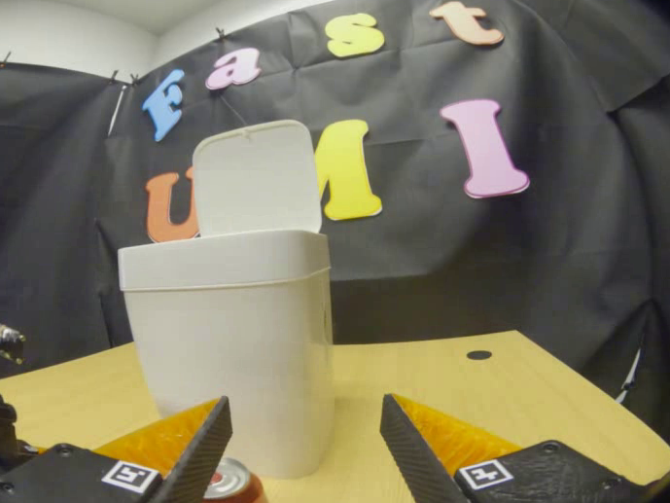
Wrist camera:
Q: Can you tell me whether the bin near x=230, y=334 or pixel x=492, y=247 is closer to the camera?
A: the bin near x=230, y=334
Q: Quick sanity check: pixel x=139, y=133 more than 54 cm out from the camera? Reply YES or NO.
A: YES
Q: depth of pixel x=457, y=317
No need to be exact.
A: 70 cm
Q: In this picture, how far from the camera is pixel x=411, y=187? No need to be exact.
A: 73 cm
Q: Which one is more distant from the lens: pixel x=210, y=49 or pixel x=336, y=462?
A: pixel x=210, y=49
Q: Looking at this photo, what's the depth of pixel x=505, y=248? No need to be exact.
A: 66 cm
